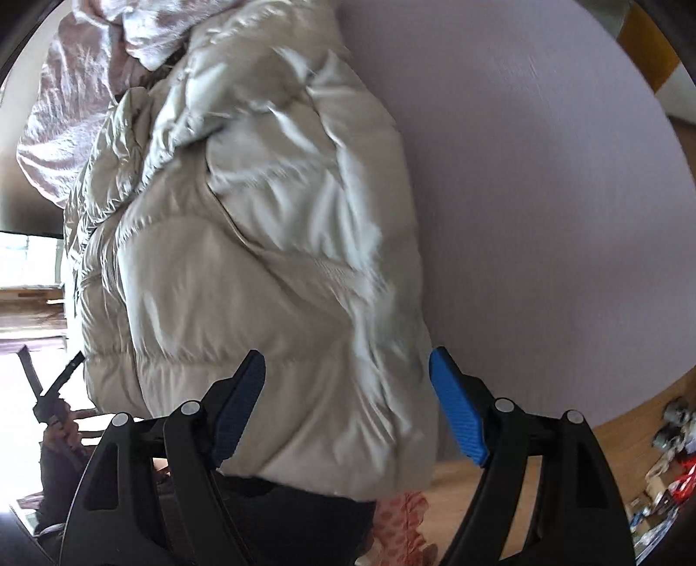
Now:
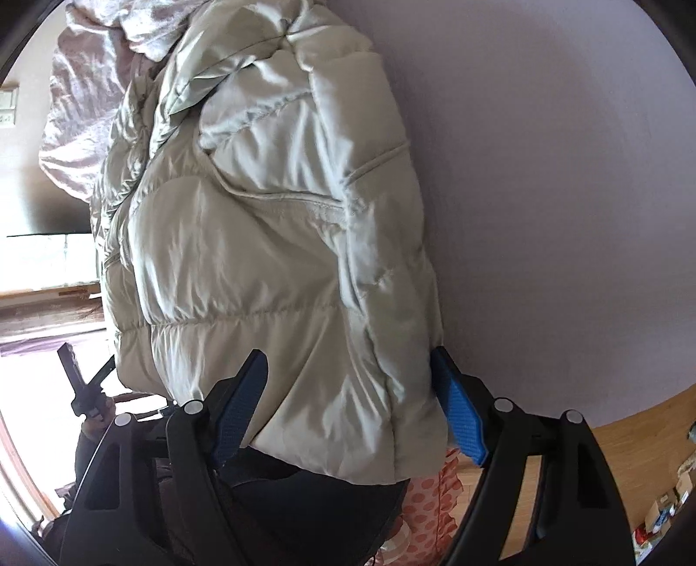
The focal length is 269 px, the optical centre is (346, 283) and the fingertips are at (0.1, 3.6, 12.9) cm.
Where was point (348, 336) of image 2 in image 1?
[357, 382]
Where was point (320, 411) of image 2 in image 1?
[332, 443]
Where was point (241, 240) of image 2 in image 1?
[257, 291]
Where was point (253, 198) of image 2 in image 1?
[269, 253]
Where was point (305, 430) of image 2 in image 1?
[318, 459]
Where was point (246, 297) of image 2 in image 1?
[262, 347]
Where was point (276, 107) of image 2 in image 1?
[300, 172]
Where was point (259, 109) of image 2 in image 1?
[282, 169]
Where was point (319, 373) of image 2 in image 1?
[331, 413]
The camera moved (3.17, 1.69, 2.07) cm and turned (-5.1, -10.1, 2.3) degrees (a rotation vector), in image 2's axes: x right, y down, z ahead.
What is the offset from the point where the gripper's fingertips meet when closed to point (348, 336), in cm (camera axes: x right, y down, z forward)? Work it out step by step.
In image 1: (357, 382)
Lens distortion: small
With the camera's turn undone = (357, 382) rotated by (5.1, 10.1, -2.3) degrees = (408, 356)
Shift in x = 408 - 348 = 60 px
Pixels from centre = 408 - 346 = 62 px
Depth = (focal length · move right - pixels from centre · move ahead) / shift = (269 · 3.17 - 62 · 2.07) / 60 = (852.73 - 128.34) / 60 = 724.39 / 60 = 12.1 cm
Right of the camera = (x - centre x) · depth / focal length = (348 - 346) · 12.1 / 269 = 0.1 cm
Down from the camera = (y - centre y) · depth / focal length = (336 - 283) · 12.1 / 269 = 2.4 cm
Offset = (right, down, depth) - fingertips = (0.1, 2.4, 12.1) - (0.1, 3.6, 12.9) = (0.0, -1.2, -0.8) cm
Is that point where the fingertips would close? maybe
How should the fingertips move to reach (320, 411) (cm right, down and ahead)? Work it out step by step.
In image 1: (332, 443)
Lens distortion: significant, but it mostly cancels in the depth
With the camera's turn undone = (332, 443) rotated by (5.1, 10.1, -2.3) degrees = (385, 413)
Shift in x = 385 - 320 = 65 px
Pixels from centre = 385 - 346 = 39 px
Depth = (focal length · move right - pixels from centre · move ahead) / shift = (269 · 3.17 - 39 · 2.07) / 65 = (852.73 - 80.73) / 65 = 772 / 65 = 11.9 cm
Right of the camera ≈ -1.2 cm
Down from the camera ≈ 6.2 cm
Offset = (right, down, depth) - fingertips = (-1.2, 6.2, 11.9) - (0.1, 3.6, 12.9) = (-1.3, 2.6, -1.0) cm
Is that point where the fingertips would close? no
